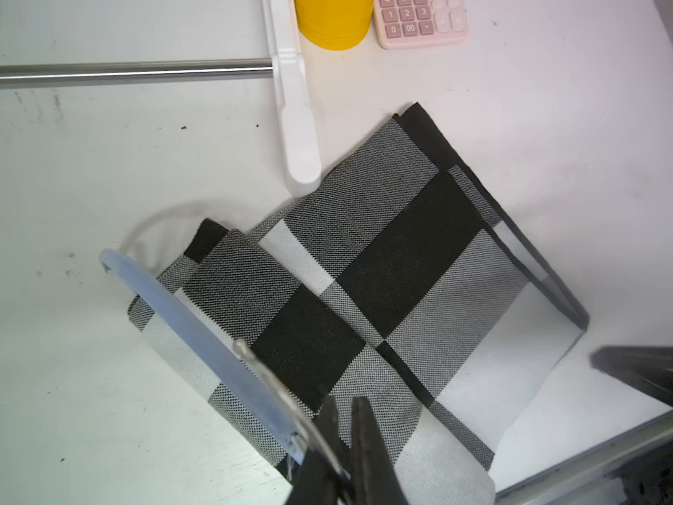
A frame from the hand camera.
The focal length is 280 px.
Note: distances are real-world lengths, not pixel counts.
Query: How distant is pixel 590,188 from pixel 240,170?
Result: Approximately 42.5cm.
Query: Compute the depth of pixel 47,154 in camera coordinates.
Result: Approximately 26.9cm.
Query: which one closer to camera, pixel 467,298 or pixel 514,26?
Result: Pixel 467,298.
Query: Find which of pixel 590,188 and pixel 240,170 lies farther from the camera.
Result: Pixel 590,188.
